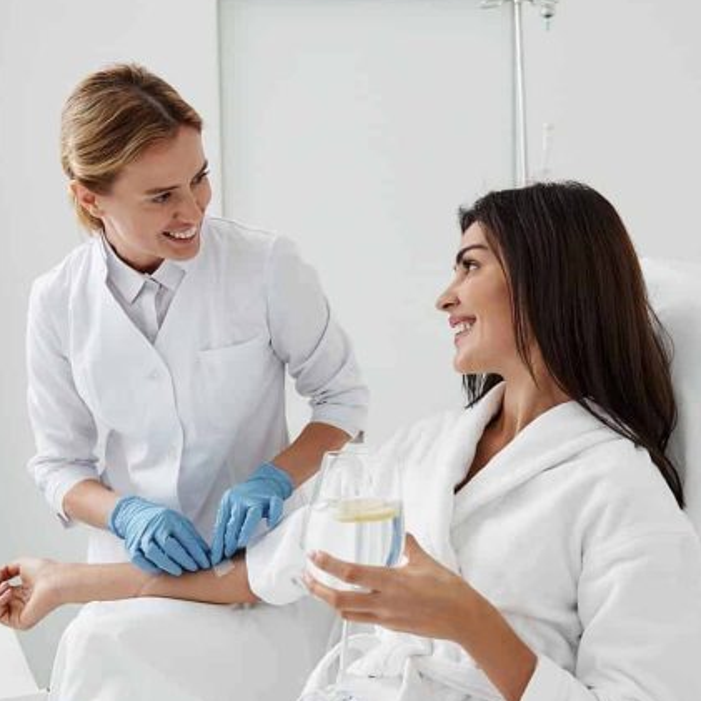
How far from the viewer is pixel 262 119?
359 centimetres

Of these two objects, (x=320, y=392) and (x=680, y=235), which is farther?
(x=680, y=235)

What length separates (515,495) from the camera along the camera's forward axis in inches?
58.4

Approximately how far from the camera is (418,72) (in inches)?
143

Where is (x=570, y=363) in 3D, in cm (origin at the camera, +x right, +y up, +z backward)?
(26, -2, -149)

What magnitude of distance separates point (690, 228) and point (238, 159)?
1359mm

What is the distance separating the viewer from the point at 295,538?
1.74 meters

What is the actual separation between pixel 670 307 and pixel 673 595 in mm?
433

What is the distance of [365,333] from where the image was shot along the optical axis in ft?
11.9

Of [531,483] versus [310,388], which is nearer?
[531,483]

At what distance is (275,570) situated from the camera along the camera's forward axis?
1.74m

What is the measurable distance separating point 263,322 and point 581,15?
2.07 meters

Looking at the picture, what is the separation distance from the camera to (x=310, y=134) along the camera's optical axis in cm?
361

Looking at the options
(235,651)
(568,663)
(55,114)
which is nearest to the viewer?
(568,663)

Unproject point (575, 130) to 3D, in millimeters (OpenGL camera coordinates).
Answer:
(658, 643, -3643)

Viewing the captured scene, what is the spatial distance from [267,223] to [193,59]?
498mm

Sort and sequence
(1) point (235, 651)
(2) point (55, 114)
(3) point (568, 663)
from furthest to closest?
(2) point (55, 114) > (1) point (235, 651) > (3) point (568, 663)

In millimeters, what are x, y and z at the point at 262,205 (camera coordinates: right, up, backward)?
(-252, 415, -3604)

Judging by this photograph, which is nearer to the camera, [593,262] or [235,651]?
[593,262]

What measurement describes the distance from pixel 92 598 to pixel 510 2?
7.62ft

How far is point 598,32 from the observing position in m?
3.64

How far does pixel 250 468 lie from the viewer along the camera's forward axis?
80.1 inches

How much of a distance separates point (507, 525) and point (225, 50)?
7.96 ft
